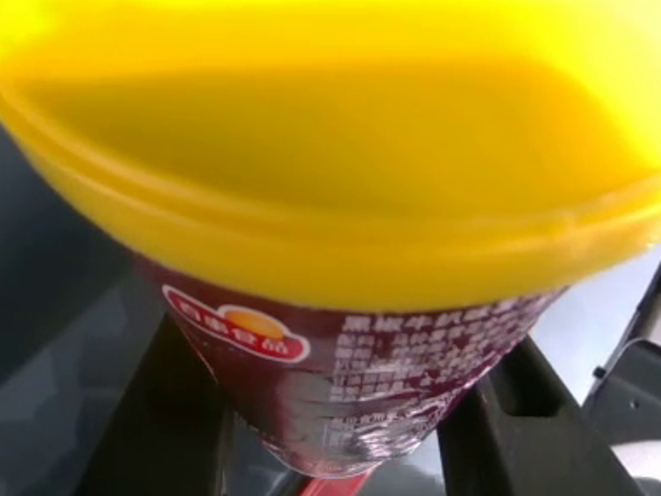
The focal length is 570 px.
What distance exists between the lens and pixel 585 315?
1.546 ft

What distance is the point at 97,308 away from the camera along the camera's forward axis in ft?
0.915

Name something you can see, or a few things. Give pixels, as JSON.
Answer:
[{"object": "lid", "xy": [370, 109]}]

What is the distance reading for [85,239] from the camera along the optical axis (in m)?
0.301

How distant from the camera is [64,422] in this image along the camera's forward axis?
248 mm

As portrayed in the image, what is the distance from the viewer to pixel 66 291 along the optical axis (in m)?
0.283

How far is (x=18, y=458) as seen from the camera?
23.8 cm

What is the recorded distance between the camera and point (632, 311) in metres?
0.489

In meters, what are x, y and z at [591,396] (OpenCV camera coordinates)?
(0.202, 0.116, 0.451)

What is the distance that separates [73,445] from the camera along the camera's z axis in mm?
242
